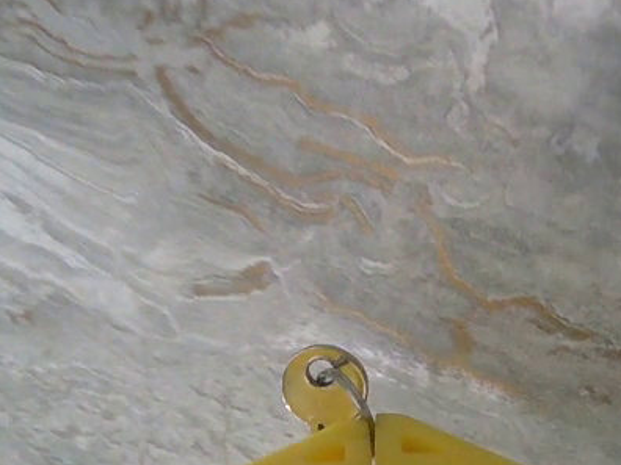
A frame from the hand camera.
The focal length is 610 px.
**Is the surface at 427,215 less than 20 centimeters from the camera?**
yes

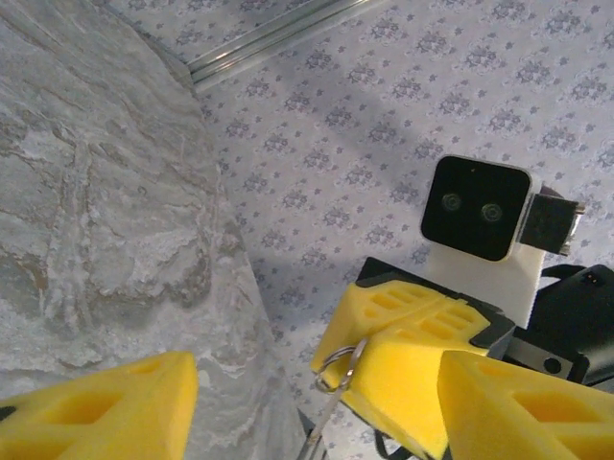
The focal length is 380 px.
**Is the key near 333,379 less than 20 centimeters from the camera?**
yes

